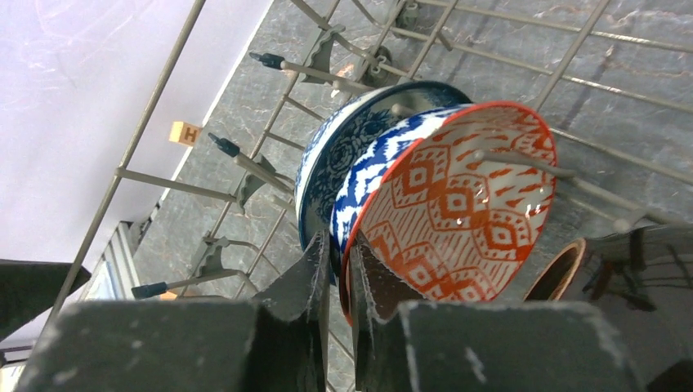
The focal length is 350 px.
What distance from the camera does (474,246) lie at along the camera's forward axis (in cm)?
19.1

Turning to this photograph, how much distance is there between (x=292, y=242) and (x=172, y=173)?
338 millimetres

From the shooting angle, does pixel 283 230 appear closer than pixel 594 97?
No

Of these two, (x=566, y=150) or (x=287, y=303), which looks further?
(x=566, y=150)

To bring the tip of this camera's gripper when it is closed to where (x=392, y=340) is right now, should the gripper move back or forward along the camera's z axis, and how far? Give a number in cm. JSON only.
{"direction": "back", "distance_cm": 11.3}

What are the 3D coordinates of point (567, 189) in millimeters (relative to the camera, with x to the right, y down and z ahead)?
(132, -4, 207)

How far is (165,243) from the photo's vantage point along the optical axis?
1.595 ft

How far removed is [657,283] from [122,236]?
661 millimetres

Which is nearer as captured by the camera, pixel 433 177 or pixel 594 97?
pixel 433 177

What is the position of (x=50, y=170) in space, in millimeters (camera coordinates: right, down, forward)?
(-405, -37, 482)

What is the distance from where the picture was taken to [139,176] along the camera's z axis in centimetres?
21.7

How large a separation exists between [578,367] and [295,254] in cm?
31.1

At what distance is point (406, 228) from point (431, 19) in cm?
19.5

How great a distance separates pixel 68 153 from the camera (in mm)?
480

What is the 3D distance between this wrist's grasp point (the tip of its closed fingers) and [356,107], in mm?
55

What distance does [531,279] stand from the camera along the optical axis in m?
0.210

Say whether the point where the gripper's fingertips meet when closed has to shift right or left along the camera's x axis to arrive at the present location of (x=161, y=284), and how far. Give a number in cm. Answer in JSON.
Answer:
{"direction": "left", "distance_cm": 13.4}

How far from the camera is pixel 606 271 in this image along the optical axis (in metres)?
0.102

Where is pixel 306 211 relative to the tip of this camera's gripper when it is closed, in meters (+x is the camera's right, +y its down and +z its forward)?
(-0.015, -0.010, 0.006)

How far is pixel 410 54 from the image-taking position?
29.5 cm

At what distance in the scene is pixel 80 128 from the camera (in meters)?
0.467

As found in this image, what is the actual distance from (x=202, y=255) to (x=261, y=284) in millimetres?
90

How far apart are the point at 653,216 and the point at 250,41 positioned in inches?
18.30

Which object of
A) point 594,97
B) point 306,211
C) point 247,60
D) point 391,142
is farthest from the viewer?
point 247,60

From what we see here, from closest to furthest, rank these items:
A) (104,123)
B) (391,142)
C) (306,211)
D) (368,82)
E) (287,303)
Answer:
1. (287,303)
2. (391,142)
3. (306,211)
4. (368,82)
5. (104,123)

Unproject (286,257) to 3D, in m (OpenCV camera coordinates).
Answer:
(-0.056, 0.058, 0.338)

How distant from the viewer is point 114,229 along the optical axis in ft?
1.957
